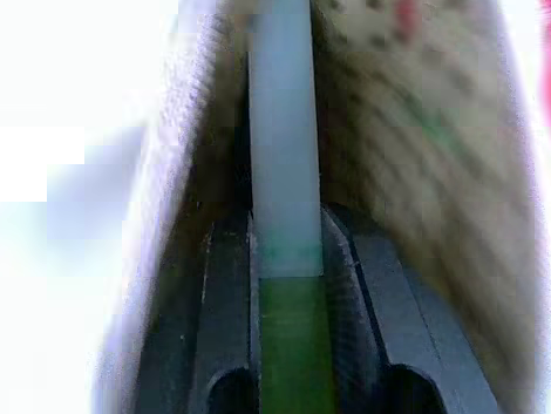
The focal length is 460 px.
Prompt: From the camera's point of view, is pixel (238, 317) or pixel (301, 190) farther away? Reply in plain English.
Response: Pixel (301, 190) lies farther out.

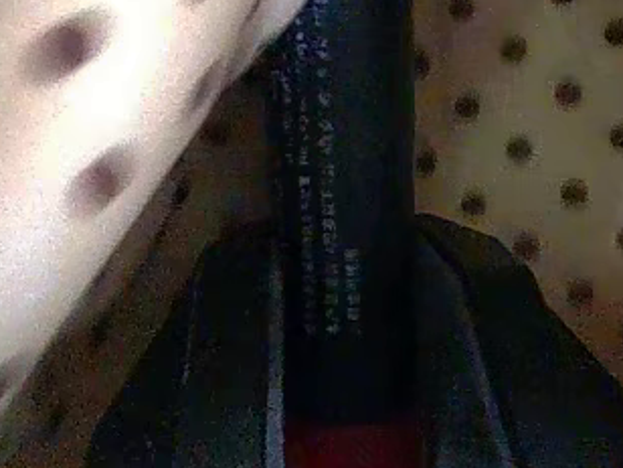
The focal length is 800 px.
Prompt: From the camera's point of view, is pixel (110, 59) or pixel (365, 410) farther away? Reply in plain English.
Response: Pixel (365, 410) lies farther out.

